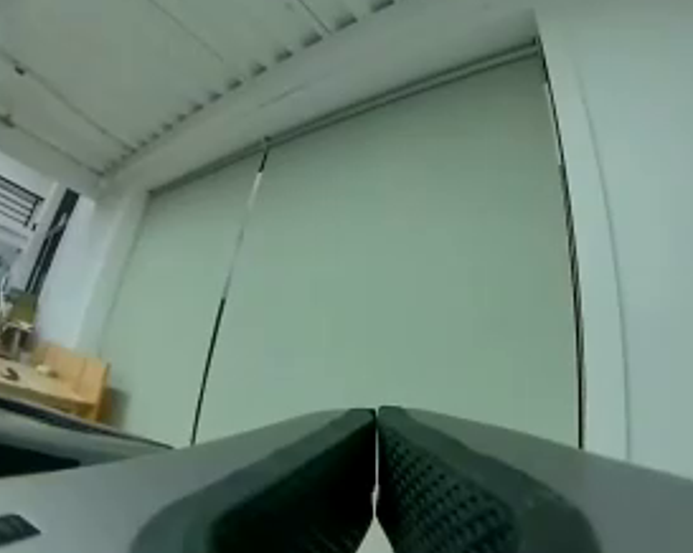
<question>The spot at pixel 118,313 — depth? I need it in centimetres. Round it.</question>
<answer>About 310 centimetres from the camera.</answer>
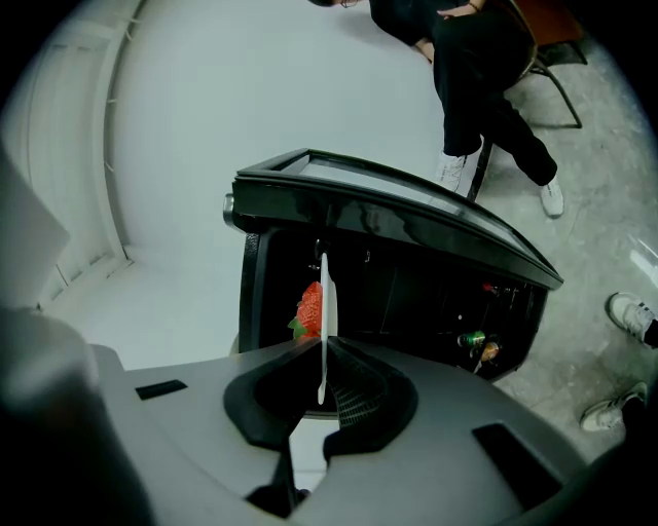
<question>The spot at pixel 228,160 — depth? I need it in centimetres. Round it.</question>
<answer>About 65 centimetres from the camera.</answer>
